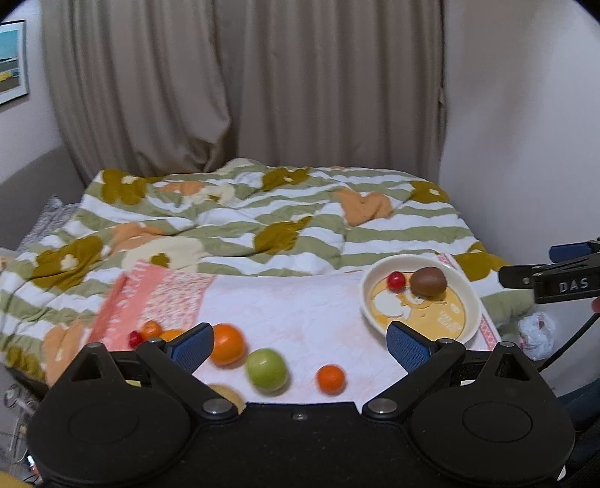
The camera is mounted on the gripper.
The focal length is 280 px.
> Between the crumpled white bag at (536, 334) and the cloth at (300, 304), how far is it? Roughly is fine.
Around 30in, point to point.
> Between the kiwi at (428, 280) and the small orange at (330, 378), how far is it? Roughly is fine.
Around 9in, point to point.
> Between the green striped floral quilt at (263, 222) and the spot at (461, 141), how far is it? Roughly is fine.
Around 38in, point to point.
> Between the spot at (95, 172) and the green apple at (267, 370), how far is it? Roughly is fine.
Around 66in, point to point.
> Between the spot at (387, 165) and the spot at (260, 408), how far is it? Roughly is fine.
Around 64in, point to point.
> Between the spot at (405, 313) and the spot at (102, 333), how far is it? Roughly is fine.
Around 20in, point to point.
